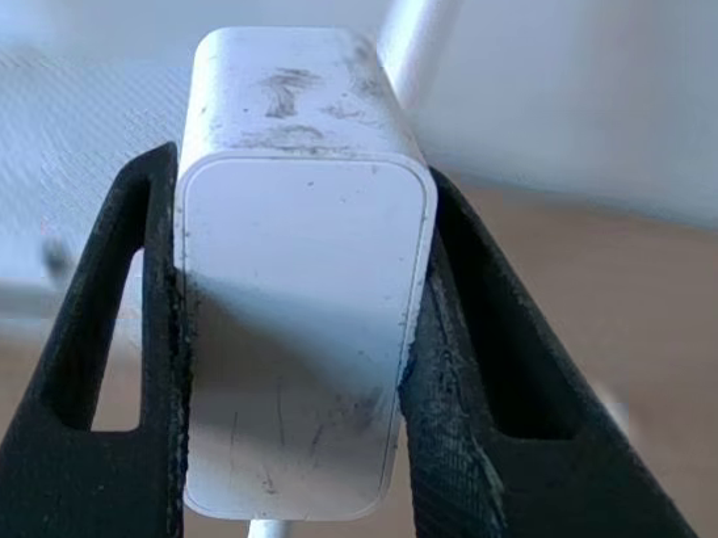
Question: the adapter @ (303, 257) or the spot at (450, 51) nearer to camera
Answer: For the adapter @ (303, 257) versus the spot at (450, 51), closer to the camera is the adapter @ (303, 257).

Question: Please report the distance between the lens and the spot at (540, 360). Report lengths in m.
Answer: Along the camera's viewing axis, the spot at (540, 360) is 0.093 m out.

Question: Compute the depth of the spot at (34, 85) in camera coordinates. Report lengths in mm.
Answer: The spot at (34, 85) has a depth from the camera of 333 mm.

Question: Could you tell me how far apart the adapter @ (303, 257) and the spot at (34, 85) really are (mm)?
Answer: In the real scene, the adapter @ (303, 257) and the spot at (34, 85) are separated by 277 mm, point to point.

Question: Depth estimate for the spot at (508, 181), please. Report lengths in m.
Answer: Seen from the camera, the spot at (508, 181) lies at a depth of 0.436 m.

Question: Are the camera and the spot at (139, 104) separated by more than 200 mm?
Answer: Yes

